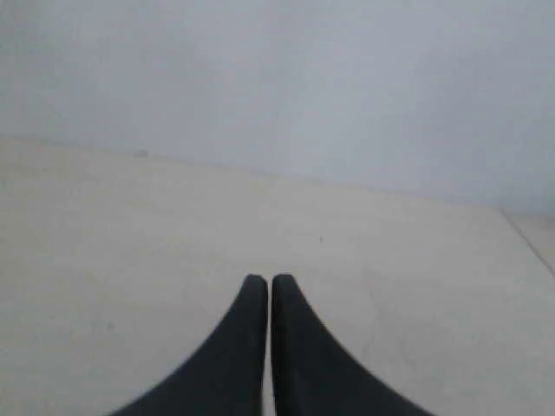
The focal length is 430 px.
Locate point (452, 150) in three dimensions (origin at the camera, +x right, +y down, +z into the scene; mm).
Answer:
(266, -61, 650)

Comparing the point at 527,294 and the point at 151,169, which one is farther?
the point at 151,169

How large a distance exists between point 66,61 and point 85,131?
10.6 cm

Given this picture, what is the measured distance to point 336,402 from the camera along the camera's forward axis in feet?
0.202

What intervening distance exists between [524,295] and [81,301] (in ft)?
1.556

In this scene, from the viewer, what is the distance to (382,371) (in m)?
0.365

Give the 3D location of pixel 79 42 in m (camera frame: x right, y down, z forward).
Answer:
(-0.283, -0.212, 0.620)

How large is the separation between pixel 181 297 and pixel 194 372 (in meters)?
0.360

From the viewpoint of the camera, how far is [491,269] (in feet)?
1.763

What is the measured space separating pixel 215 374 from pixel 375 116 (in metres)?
0.604

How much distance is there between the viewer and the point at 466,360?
0.389m

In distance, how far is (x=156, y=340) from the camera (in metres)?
0.362

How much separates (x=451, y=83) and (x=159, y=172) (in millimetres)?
449

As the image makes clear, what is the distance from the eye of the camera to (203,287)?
43.2 cm

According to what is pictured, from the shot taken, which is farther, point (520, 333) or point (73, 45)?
point (73, 45)

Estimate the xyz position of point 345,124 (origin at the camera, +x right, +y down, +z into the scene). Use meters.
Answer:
(0.105, -0.100, 0.644)

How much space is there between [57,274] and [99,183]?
8.18 inches

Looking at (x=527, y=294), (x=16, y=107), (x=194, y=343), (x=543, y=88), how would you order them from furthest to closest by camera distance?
(x=16, y=107) > (x=543, y=88) > (x=527, y=294) > (x=194, y=343)

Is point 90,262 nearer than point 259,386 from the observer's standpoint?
No

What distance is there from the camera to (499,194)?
26.58 inches

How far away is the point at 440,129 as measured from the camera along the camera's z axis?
63.7 cm

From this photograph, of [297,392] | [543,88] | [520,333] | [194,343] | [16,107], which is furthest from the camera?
[16,107]

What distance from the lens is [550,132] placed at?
0.625 m
